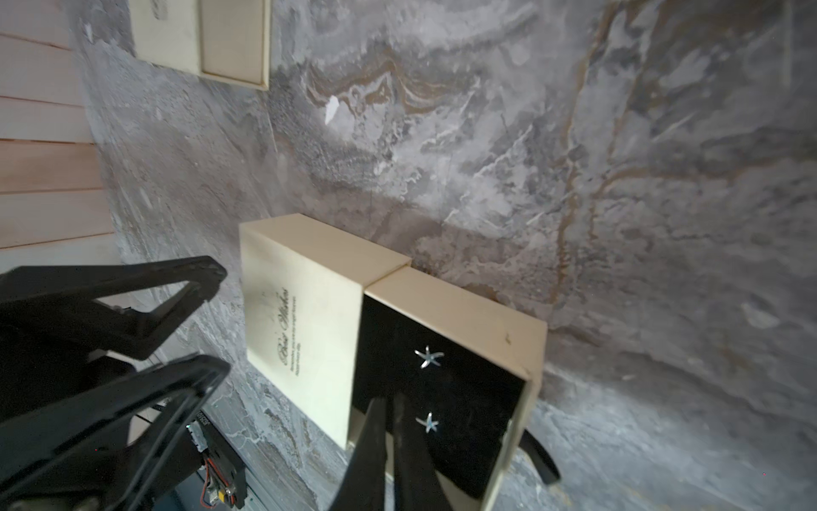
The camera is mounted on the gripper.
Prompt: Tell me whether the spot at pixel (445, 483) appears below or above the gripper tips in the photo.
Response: below

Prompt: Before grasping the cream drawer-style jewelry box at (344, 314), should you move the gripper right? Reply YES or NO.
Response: NO

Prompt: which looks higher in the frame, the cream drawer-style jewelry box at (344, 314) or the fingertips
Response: the cream drawer-style jewelry box at (344, 314)

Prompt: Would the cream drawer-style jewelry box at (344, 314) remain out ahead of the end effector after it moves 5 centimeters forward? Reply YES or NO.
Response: NO

